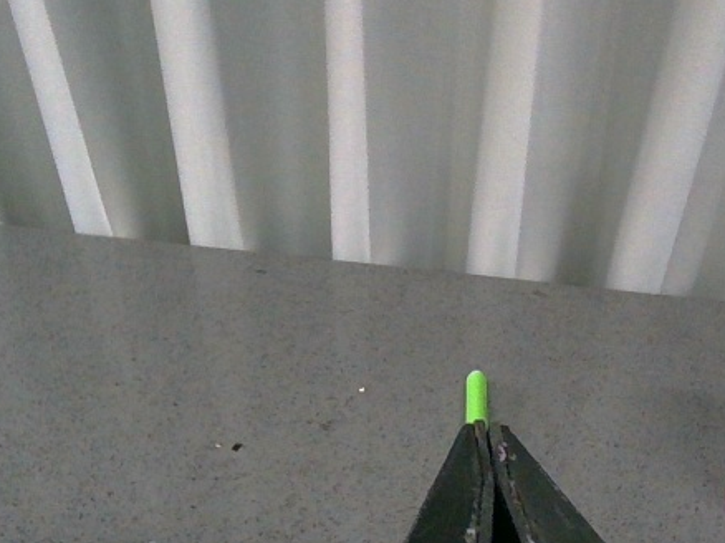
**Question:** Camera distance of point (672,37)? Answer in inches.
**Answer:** That's 21 in.

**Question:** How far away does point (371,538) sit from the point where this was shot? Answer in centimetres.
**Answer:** Estimated at 38 cm.

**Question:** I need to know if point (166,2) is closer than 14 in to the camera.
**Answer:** no

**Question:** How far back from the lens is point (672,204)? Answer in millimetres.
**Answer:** Roughly 596 mm from the viewpoint.

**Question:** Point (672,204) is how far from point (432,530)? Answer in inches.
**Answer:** Looks like 24 in.

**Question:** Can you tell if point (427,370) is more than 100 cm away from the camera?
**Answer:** no

